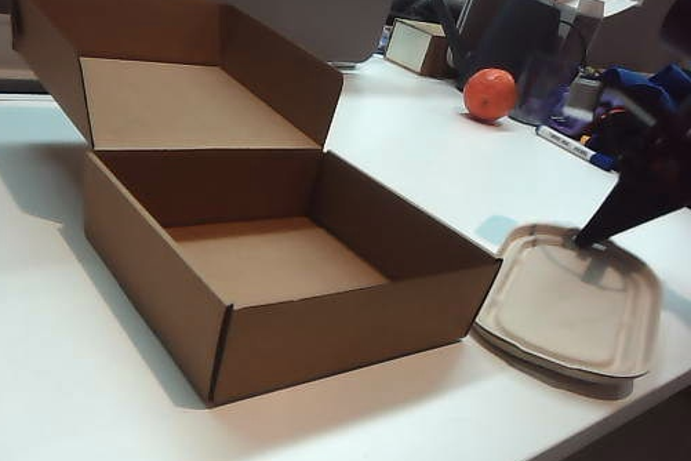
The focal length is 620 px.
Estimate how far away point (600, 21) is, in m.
1.078
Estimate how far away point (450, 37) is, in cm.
114.8
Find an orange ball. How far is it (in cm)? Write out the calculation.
Location: (490, 94)
Opposite edges: (489, 68), (489, 124)
Apparent size = 124 - 68 = 56 px
True size ≈ 8.3 cm
Depth = focal length · true size / apparent size = 620 · 8.3 / 56 = 91.9 cm
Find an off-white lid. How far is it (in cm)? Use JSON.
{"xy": [571, 301], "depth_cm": 49.8}
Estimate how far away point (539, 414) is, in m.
0.383
